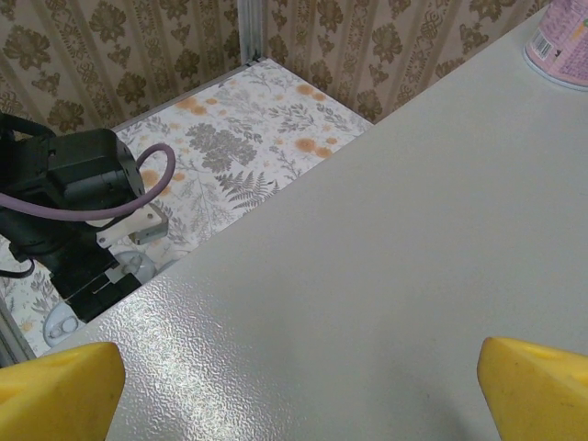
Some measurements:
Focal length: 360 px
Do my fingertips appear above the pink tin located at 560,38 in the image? Nope
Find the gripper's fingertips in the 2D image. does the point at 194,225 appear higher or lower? Higher
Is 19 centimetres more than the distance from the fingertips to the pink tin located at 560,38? Nope
